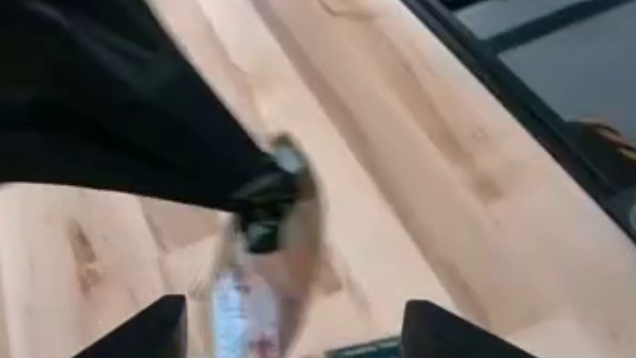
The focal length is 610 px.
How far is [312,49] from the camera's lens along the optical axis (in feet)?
1.43

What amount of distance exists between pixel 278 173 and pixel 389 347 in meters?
0.18

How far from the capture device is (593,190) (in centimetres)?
33.7

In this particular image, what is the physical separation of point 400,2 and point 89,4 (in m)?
0.36

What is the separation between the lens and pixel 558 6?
1.79 m

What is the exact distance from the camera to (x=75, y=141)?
5.09 inches

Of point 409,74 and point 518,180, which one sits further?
point 409,74

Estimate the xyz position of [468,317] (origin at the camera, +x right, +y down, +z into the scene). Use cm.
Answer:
(7.2, 6.7, 29.8)

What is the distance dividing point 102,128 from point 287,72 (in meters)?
0.30

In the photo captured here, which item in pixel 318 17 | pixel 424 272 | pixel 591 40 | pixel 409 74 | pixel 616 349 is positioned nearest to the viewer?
pixel 616 349

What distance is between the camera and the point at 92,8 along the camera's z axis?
0.439 ft

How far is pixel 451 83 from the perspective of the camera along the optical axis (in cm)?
40.1

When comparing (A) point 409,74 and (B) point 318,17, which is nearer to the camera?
(A) point 409,74

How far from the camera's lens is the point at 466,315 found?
298 mm

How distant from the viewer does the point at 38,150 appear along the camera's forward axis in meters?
0.13

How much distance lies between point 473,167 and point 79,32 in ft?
0.90

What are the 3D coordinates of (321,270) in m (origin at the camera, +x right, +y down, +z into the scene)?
(0.001, 0.049, 0.321)

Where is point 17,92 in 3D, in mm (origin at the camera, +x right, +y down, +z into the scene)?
(-62, -18, 121)

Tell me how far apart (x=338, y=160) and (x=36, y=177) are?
24.9 centimetres

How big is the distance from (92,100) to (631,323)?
266 millimetres

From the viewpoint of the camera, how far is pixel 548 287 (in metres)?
0.30

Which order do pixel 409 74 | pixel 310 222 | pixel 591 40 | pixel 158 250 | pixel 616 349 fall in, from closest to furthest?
pixel 310 222 → pixel 616 349 → pixel 158 250 → pixel 409 74 → pixel 591 40

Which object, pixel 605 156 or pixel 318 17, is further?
pixel 318 17
